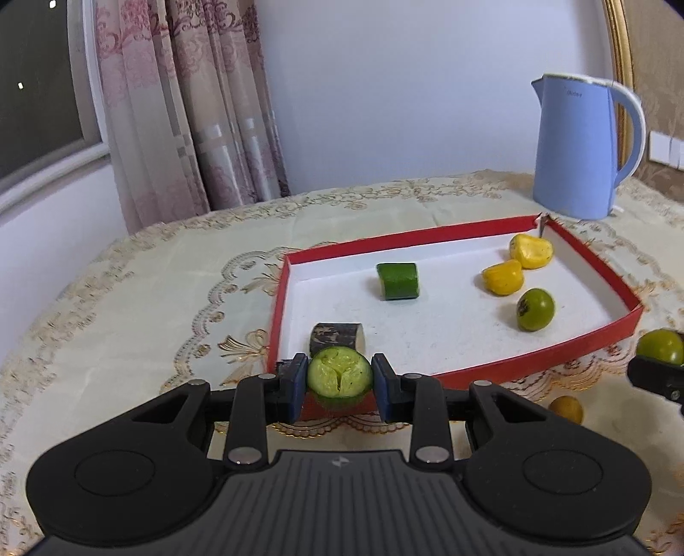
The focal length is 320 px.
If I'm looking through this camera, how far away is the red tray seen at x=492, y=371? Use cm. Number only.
18.5
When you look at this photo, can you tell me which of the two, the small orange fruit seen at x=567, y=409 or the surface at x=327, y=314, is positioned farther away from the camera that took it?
surface at x=327, y=314
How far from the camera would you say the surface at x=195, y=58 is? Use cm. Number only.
66.6
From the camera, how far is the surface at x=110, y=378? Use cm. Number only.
25.7
